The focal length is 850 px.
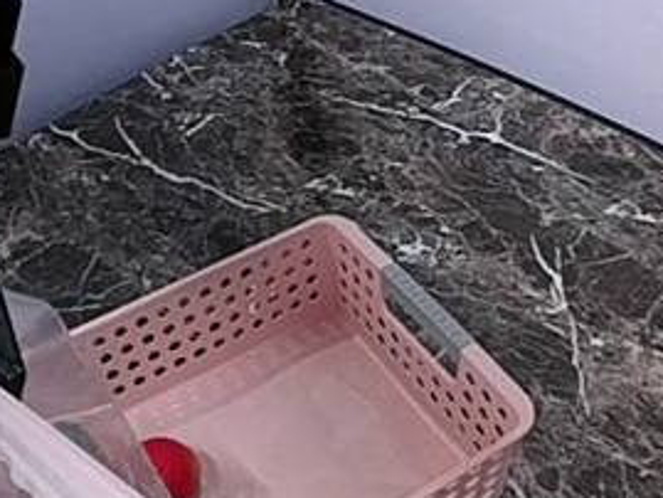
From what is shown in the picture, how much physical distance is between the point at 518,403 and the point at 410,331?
0.341ft

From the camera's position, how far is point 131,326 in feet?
1.680

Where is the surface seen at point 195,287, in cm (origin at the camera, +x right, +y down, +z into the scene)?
(-8.5, 2.4, 52.3)

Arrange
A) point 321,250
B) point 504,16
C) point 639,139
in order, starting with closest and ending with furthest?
point 321,250 → point 639,139 → point 504,16

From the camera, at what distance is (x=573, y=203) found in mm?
671

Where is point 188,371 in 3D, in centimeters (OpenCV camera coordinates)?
(-9.5, 8.2, 55.7)

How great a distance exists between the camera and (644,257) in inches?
24.42

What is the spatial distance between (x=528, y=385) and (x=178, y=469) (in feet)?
0.779

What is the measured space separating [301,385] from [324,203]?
0.619ft

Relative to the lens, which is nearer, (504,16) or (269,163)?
(269,163)

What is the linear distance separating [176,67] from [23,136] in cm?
18.0

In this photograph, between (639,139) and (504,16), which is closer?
(639,139)

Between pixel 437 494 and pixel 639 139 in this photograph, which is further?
pixel 639 139

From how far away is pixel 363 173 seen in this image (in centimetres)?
71.8

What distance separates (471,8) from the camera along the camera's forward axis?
0.834 metres

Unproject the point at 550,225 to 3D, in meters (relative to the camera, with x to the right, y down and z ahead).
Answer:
(0.174, -0.018, 0.656)

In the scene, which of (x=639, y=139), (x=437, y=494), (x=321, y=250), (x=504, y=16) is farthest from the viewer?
(x=504, y=16)

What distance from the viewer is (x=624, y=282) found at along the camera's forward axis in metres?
0.605

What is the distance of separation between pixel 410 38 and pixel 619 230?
349 millimetres

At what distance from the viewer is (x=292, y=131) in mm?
772

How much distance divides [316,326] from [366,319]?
43 mm

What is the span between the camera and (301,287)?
0.573 meters

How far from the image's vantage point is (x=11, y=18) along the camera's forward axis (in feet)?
0.671
